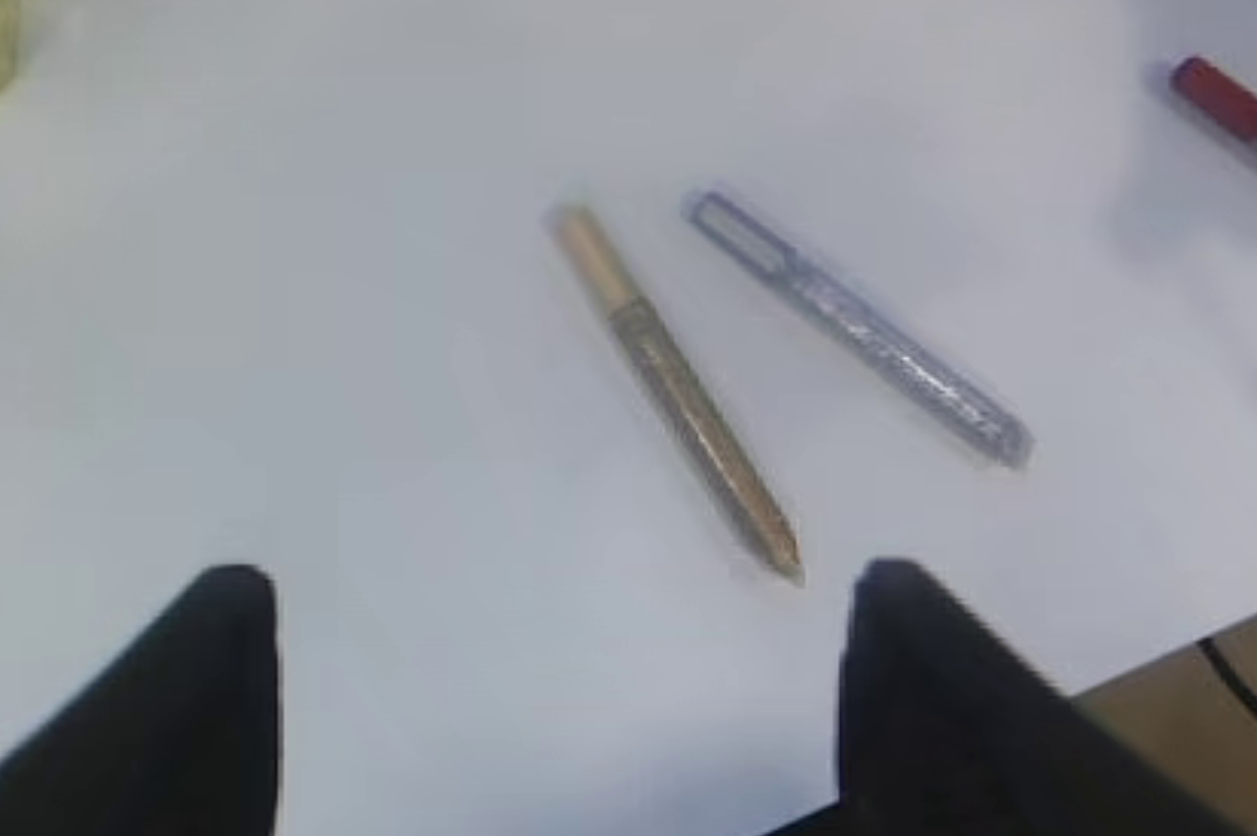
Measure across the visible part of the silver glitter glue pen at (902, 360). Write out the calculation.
Physical size ≈ 13.2 cm
Endpoints: (693, 197), (1027, 458)
Size in pixels = √((1027 − 693)² + (458 − 197)²) = 424 px
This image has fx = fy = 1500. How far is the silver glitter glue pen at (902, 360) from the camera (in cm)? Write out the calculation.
Distance from the camera = focal length × physical size / size in pixels = 1500 × 13.2 / 424 = 46.7 cm
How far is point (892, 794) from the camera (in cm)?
10.6
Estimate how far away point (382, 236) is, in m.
0.441
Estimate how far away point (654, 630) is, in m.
0.441
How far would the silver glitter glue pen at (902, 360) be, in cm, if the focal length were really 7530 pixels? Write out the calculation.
Distance from the camera = focal length × physical size / size in pixels = 7530 × 13.2 / 424 = 234.4 cm
